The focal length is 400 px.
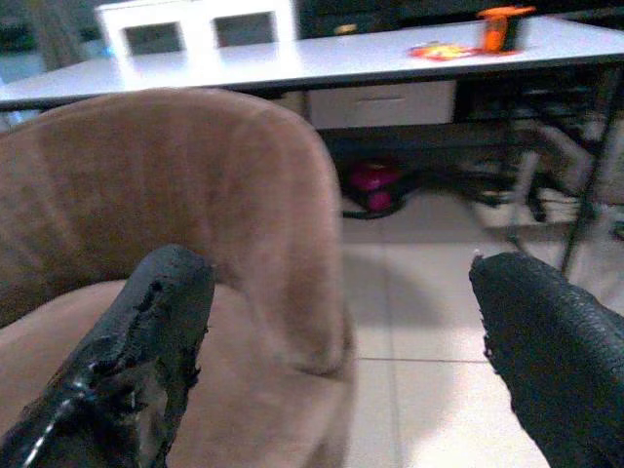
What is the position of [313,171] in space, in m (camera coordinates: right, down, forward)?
(0.001, -0.092, 0.612)

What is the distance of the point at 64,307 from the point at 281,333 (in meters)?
0.51

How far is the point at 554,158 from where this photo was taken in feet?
3.67

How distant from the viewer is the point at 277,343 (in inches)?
24.15

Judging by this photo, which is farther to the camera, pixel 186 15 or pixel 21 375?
pixel 186 15

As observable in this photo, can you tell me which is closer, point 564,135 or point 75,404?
point 75,404

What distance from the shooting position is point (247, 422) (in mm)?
554

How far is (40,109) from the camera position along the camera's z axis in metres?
1.00

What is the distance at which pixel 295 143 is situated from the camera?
0.65m

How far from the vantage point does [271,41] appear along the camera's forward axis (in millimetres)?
1431

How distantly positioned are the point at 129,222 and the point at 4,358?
0.31 meters

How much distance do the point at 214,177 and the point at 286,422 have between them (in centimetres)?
43.6

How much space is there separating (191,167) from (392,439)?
74.2 centimetres

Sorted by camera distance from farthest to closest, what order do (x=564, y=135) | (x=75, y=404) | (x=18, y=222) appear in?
(x=564, y=135), (x=18, y=222), (x=75, y=404)

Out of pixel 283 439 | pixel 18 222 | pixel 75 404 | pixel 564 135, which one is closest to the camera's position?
pixel 75 404

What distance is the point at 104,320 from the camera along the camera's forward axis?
0.237 feet

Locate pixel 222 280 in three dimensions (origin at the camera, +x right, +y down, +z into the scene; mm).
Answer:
(-185, 103, 811)

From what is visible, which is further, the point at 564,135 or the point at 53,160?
the point at 564,135

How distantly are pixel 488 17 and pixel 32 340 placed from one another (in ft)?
3.66

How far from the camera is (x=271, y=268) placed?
572mm

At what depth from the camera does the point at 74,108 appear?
835 mm

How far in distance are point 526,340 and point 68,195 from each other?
2.983 feet

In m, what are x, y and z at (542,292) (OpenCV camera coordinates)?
(0.045, 0.012, 0.077)
